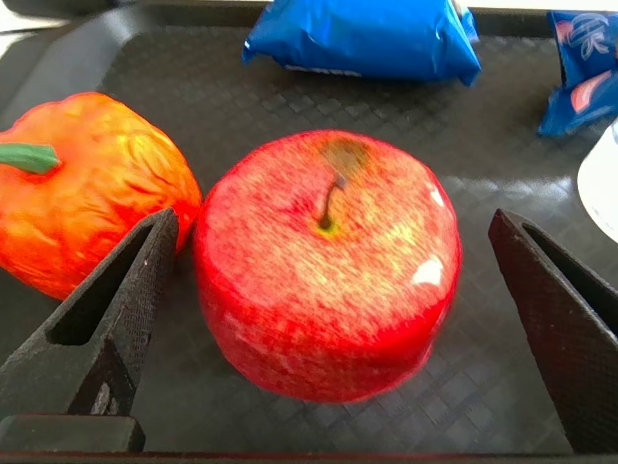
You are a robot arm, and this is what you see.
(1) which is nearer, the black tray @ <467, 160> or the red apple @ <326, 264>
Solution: The red apple
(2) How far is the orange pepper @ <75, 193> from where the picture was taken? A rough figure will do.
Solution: Roughly 14 centimeters
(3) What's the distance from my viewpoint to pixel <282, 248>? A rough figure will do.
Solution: Roughly 10 centimeters
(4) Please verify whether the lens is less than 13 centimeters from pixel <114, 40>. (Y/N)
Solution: N
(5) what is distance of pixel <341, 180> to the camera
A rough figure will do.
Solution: Roughly 11 centimeters
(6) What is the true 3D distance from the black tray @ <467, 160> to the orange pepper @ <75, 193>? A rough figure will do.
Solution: Roughly 17 centimeters
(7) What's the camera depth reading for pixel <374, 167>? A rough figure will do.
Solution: Roughly 11 centimeters
